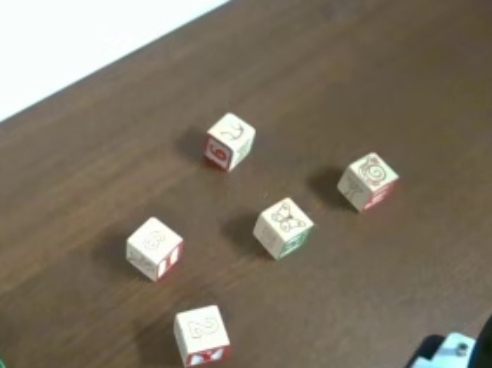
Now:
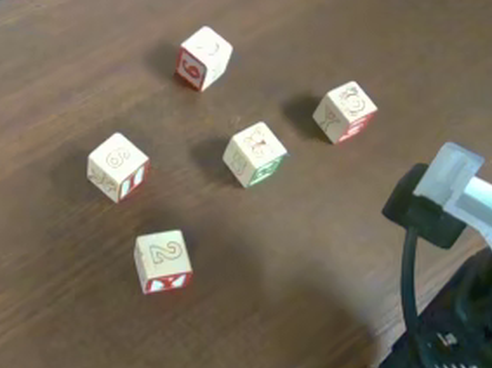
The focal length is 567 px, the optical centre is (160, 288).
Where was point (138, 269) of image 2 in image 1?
[178, 345]
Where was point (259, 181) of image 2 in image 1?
[289, 253]
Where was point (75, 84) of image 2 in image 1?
[111, 173]
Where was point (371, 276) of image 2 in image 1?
[406, 339]
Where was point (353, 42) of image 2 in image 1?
[371, 114]
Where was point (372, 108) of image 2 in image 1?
[394, 176]
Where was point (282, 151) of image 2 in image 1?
[309, 224]
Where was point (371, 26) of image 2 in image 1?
[387, 98]
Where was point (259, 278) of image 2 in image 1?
[296, 347]
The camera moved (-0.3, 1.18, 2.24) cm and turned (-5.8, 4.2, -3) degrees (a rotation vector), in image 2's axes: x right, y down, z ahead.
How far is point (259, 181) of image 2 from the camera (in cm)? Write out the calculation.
In image 1: (289, 253)
Lens distortion: small
With the camera's turn undone = (289, 253) rotated by (5.8, -4.2, 3) degrees = (250, 201)
Disparity in y = 201 - 181 = 20 px
Pixels from centre = 201 - 288 = -87 px
Depth = (focal length · move down - pixels from centre · move ahead) / disparity = (567 · 1.18 - (-87) · 2.24) / 20 = (669.06 - (-194.88)) / 20 = 863.94 / 20 = 43.2 cm
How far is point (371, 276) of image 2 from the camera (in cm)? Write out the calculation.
In image 1: (406, 339)
Lens distortion: small
With the camera's turn undone = (406, 339) rotated by (5.8, -4.2, 3) degrees = (356, 292)
Disparity in y = 292 - 276 = 16 px
Pixels from centre = 292 - 288 = 4 px
Depth = (focal length · move down - pixels from centre · move ahead) / disparity = (567 · 1.18 - 4 · 2.24) / 16 = (669.06 - 8.96) / 16 = 660.1 / 16 = 41.3 cm
